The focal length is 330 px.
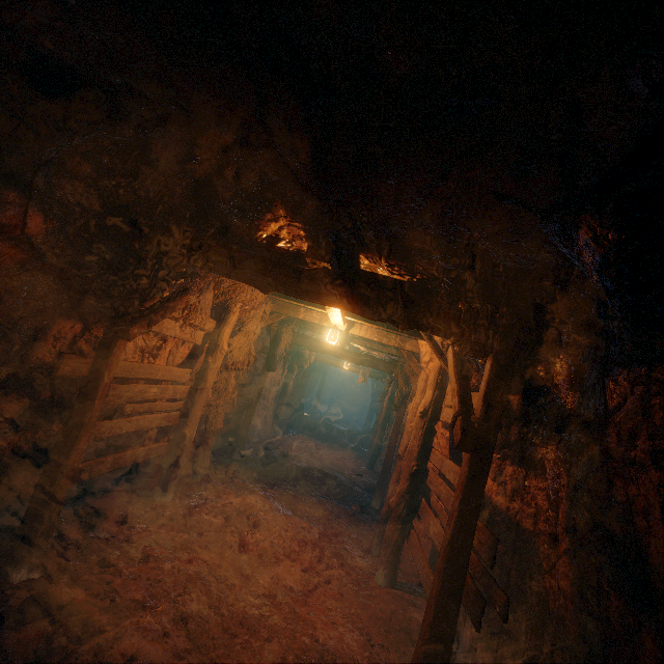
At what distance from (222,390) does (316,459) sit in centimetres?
661

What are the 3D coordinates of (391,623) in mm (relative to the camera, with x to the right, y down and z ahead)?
(826, 4030, 4598)

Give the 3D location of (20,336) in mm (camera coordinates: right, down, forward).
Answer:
(-3056, 46, 3254)

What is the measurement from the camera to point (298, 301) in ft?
20.0

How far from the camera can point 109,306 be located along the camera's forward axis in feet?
12.4

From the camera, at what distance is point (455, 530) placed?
3127 millimetres

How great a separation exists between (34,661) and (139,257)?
379 cm

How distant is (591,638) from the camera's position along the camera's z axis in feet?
7.32

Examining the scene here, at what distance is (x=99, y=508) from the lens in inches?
195

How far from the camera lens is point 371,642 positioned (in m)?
4.14

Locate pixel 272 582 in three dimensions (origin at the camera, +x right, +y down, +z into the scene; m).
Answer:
(-0.86, 3.62, 4.80)

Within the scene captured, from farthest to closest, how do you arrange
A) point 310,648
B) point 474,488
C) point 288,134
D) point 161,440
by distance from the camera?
1. point 161,440
2. point 310,648
3. point 474,488
4. point 288,134

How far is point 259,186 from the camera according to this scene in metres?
3.27

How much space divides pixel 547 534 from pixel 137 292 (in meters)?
4.90

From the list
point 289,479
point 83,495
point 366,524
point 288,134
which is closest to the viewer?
point 288,134

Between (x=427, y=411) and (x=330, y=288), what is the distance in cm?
349

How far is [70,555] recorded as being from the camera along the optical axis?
4074 millimetres

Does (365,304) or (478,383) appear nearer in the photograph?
(365,304)

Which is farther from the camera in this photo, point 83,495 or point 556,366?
point 83,495

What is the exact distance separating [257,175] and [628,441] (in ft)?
11.6

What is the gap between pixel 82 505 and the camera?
5078mm

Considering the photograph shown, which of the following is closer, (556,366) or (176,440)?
(556,366)

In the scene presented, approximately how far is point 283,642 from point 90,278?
4593 millimetres
